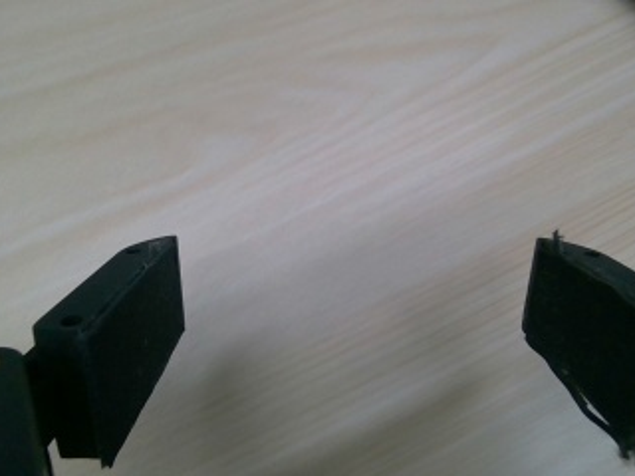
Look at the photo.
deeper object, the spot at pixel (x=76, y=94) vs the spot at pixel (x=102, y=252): spot at pixel (x=76, y=94)
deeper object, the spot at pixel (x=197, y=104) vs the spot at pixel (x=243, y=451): spot at pixel (x=197, y=104)
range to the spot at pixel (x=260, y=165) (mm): 147
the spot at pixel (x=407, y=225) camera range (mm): 136
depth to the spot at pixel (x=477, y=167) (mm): 145
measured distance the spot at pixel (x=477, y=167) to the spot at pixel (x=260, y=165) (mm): 73
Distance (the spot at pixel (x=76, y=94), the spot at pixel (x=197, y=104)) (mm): 47
